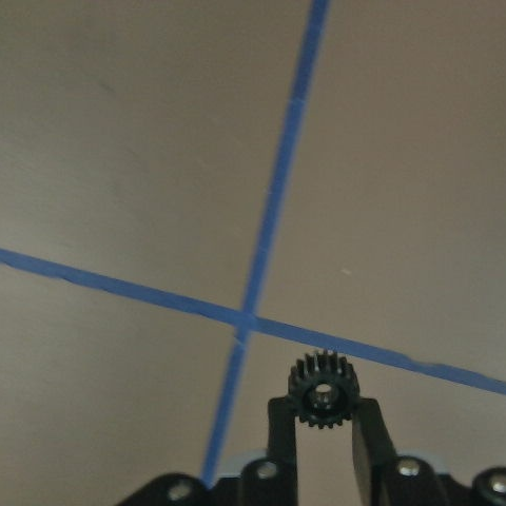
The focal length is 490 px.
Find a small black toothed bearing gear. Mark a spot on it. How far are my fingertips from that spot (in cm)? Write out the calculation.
Where the fingertips would meet: pixel (322, 429), depth ~ 16.0 cm
Small black toothed bearing gear: pixel (323, 395), depth ~ 16.6 cm
Forward = object depth - fingertip depth = 16.6 - 16.0 = 0.6 cm
Right of the fingertips ~ 0.1 cm
Down from the fingertips ~ -0.9 cm
Distance = sqrt(forward**2 + right**2 + down**2) = sqrt(0.6**2 + 0.1**2 + (-0.9)**2) = 1.1 cm
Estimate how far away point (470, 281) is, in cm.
30.7
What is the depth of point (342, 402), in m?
0.166
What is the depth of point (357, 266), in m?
0.305
